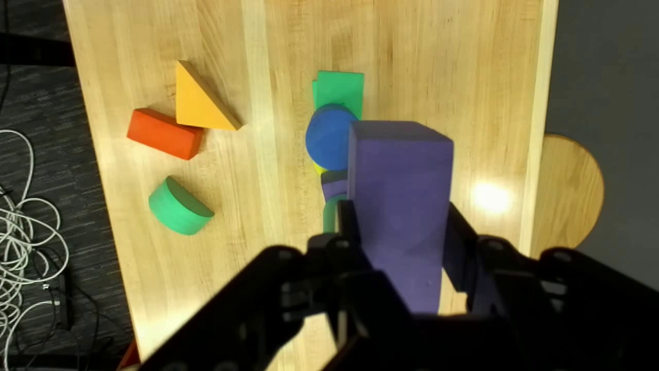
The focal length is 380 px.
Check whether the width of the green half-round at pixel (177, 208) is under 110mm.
yes

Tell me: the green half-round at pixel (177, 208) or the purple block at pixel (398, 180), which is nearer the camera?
purple block

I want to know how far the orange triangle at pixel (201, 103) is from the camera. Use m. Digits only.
0.448

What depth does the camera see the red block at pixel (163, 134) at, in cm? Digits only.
45.2

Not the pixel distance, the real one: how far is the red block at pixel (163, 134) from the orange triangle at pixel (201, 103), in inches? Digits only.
2.3

